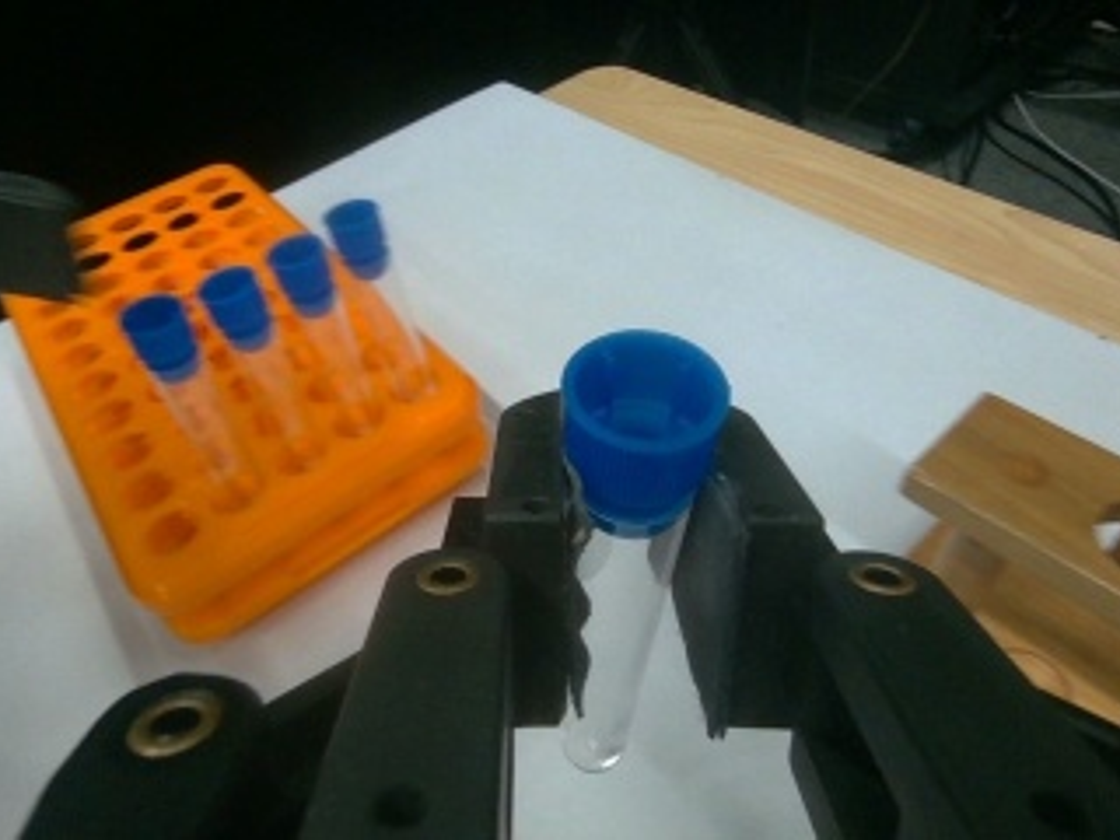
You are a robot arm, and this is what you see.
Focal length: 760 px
[request] If one arm comes in from the left edge of the photo and another from the right, which arm is farther from the blue cap @ (155, 327), right or left?
[reply] right
[request] Which way would you flick the blue-capped test tube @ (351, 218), right or left from the camera's view, to widen its gap to the blue cap @ (155, 327)?
[reply] right
